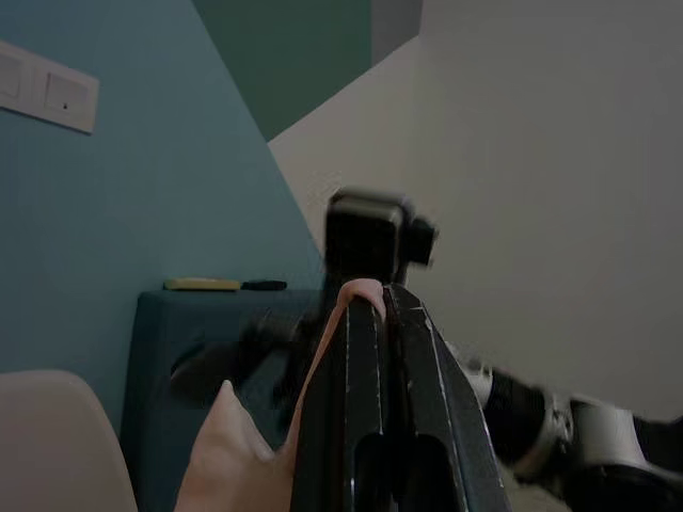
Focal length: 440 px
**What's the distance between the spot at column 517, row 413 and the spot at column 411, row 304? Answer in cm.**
24.6 cm

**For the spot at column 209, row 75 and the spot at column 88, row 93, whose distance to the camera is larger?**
The spot at column 209, row 75

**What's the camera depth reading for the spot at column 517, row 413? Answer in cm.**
29.1 cm

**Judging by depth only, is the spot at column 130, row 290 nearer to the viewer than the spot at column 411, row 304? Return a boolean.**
False

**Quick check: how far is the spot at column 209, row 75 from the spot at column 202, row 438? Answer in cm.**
86.7 cm

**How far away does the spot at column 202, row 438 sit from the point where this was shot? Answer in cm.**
11.6 cm

